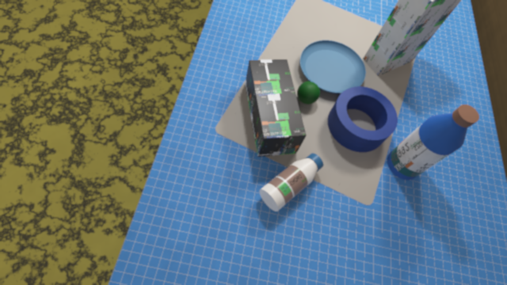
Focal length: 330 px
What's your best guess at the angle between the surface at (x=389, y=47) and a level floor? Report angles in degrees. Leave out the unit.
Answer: 90
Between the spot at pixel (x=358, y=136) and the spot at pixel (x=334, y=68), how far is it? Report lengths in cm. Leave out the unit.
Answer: 19
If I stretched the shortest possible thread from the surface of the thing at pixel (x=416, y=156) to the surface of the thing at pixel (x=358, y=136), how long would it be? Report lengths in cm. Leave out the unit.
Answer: 2
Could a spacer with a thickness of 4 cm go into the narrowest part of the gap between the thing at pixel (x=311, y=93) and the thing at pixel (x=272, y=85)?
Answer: No
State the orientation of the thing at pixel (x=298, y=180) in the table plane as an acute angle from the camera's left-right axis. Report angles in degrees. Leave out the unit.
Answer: 41
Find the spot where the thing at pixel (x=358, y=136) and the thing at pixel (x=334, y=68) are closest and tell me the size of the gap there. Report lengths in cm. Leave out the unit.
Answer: 1
